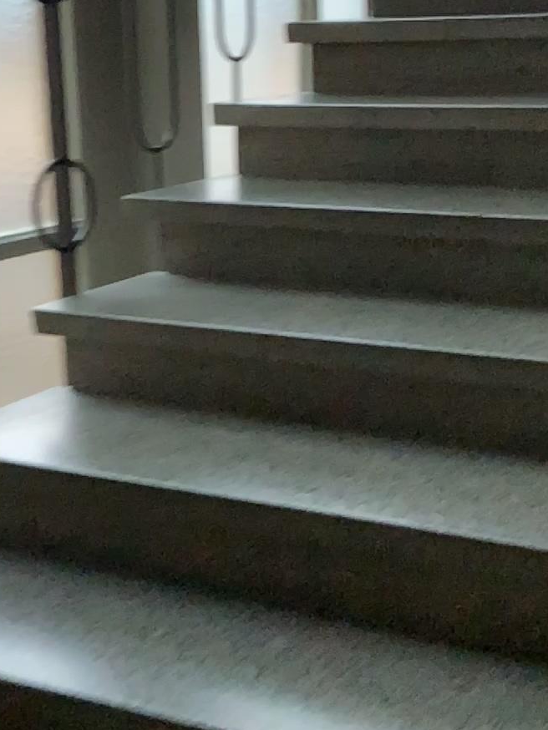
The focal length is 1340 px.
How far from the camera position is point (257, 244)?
2494 millimetres

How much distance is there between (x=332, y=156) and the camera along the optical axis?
8.96 feet

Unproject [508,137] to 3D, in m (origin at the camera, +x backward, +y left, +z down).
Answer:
(-2.56, -0.45, -0.44)

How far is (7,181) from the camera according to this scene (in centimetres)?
299

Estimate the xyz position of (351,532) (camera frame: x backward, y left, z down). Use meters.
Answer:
(-1.79, -0.10, 0.22)

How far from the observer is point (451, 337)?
2044 millimetres

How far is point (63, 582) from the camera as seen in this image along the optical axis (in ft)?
6.48

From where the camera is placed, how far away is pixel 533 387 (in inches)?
76.7

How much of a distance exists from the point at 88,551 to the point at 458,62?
4.63ft

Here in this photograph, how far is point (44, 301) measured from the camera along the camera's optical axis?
9.35 ft

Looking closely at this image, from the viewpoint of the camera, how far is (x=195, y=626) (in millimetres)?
1832

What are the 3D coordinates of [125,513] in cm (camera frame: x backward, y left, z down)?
(-195, 21, 21)

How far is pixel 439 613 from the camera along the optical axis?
176 cm
